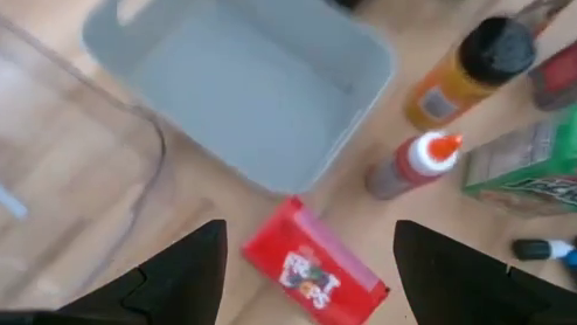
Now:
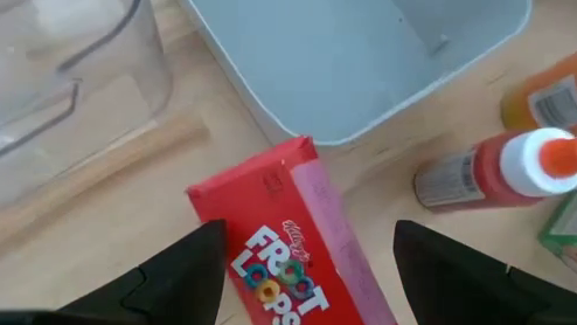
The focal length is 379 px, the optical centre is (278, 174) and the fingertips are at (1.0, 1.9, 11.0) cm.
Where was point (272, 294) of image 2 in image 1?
[308, 288]
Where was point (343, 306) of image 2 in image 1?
[348, 281]
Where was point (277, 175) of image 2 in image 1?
[286, 224]
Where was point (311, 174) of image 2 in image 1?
[305, 216]
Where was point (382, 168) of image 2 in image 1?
[342, 182]
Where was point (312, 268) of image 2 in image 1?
[324, 267]
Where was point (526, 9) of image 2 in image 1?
[391, 62]
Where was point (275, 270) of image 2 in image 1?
[304, 275]
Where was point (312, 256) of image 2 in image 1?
[322, 260]
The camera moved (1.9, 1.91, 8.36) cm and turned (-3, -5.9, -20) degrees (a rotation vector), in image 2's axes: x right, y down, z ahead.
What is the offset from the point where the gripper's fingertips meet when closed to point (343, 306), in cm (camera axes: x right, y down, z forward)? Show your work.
In image 1: (348, 281)
Lens distortion: small
Corrected for the turn = (348, 281) rotated by (3, 5.9, 20) degrees = (349, 286)
Parallax in y = 286 - 306 = -20 px
Pixels from centre = 286 - 174 = 112 px
Depth = (focal length · move down - pixels from centre · move ahead) / parallax = (379 · 1.91 - 112 · 8.36) / (-20) = (723.89 - 936.32) / (-20) = -212.43 / (-20) = 10.6 cm
Right of the camera = (x - centre x) · depth / focal length = (343 - 278) · 10.6 / 379 = 1.8 cm
Down from the camera = (y - centre y) · depth / focal length = (306 - 174) · 10.6 / 379 = 3.7 cm
Offset = (right, down, depth) - fingertips = (1.8, 3.7, 10.6) - (1.0, 1.9, 11.0) = (0.8, 1.8, -0.4) cm
Is that point where the fingertips would close? maybe
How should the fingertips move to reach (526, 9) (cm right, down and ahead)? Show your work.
In image 1: (391, 62)
Lens distortion: small
Corrected for the turn = (391, 62) rotated by (3, 5.9, 20) degrees = (474, 91)
Parallax in y = 91 - 9 = 82 px
Pixels from centre = 91 - 174 = -83 px
Depth = (focal length · move down - pixels from centre · move ahead) / parallax = (379 · 1.91 - (-83) · 8.36) / 82 = (723.89 - (-693.88)) / 82 = 1417.77 / 82 = 17.3 cm
Right of the camera ≈ 11.5 cm
Down from the camera ≈ -7.6 cm
Offset = (right, down, depth) - fingertips = (11.5, -7.6, 17.3) - (1.0, 1.9, 11.0) = (10.5, -9.5, 6.3) cm
Is that point where the fingertips would close? no
